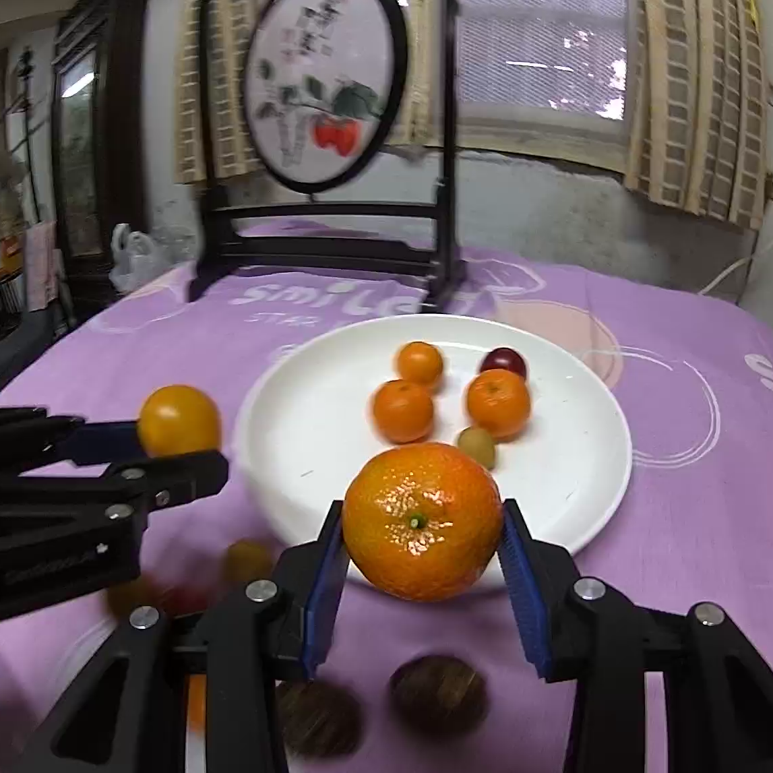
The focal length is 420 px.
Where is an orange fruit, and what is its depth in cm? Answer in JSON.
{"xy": [423, 518], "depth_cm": 9.7}
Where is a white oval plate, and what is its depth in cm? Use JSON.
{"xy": [303, 433], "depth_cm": 28.1}
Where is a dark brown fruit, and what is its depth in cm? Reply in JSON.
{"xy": [438, 695], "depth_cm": 14.1}
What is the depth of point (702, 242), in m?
0.814
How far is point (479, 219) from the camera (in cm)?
99.7
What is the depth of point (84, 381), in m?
0.330
